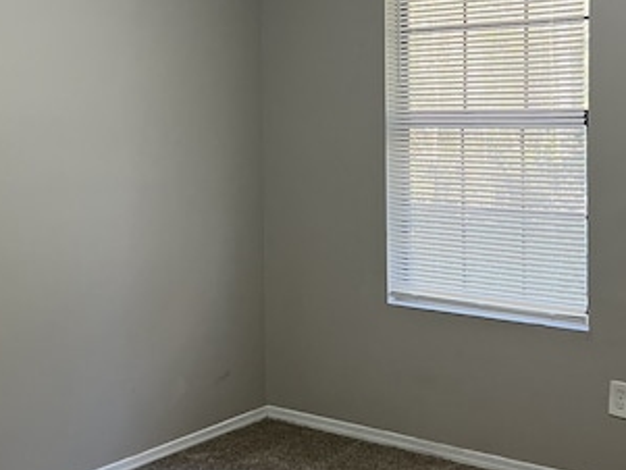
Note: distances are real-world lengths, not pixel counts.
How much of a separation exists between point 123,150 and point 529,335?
1694 millimetres

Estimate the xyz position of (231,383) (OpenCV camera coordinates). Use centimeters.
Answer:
(-35, 64, 443)

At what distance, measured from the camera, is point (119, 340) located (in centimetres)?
392

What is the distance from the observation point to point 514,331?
150 inches

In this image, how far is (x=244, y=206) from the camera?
14.5 ft

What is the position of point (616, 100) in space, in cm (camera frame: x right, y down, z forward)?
(106, -47, 346)

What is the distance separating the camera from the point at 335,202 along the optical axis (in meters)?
4.25

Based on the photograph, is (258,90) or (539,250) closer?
(539,250)

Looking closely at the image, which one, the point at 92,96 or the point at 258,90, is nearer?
the point at 92,96

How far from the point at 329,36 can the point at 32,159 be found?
4.47ft

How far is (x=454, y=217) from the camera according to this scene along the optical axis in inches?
156

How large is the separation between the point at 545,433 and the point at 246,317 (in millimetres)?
1408

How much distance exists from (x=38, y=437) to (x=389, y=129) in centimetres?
178

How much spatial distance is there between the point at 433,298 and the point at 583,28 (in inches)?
48.0

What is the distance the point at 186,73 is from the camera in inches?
161

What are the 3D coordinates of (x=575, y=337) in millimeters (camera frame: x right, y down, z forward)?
(954, 372, 3661)

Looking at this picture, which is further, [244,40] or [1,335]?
[244,40]

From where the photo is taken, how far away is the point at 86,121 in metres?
3.70

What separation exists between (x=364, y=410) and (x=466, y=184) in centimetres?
108

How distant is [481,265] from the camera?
12.8 feet

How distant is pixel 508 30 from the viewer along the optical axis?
3717 mm
